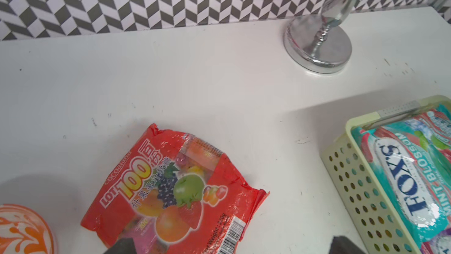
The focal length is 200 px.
Operator: right or left: where does the red candy bag at (175,198) have to go to get to the pale green basket at (394,251)?
A) right B) left
Robot: A
Operator: Compared with the pale green basket at (394,251), is the red candy bag at (175,198) down or up in the picture?
A) up B) down
Robot: A
